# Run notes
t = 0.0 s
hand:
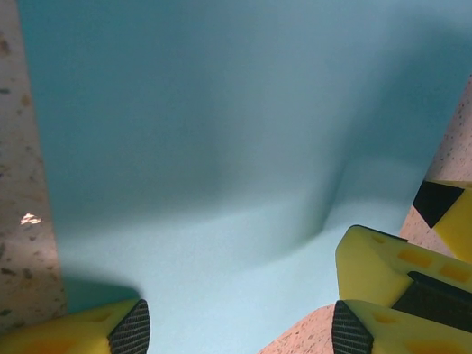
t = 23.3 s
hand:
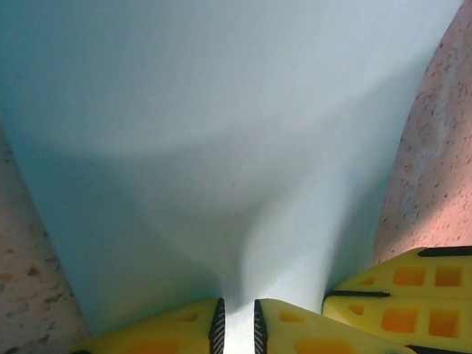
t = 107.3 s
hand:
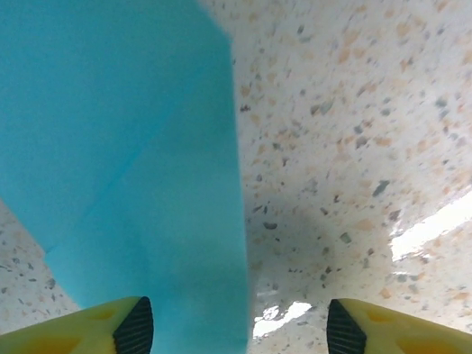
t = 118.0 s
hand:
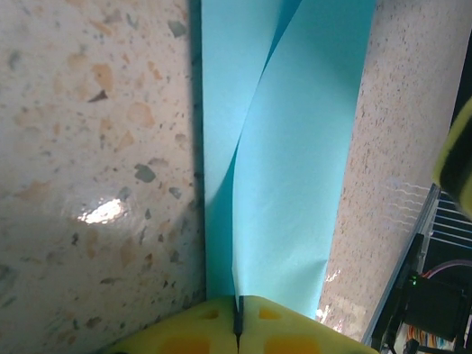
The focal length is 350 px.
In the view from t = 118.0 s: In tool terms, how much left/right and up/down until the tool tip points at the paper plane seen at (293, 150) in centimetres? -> 1.6 to the right / 3.5 up
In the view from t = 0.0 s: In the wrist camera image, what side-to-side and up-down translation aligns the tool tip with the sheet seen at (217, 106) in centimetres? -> 0.5 to the left / 5.2 up
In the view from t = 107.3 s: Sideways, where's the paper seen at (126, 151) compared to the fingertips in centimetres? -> 3.6 to the left
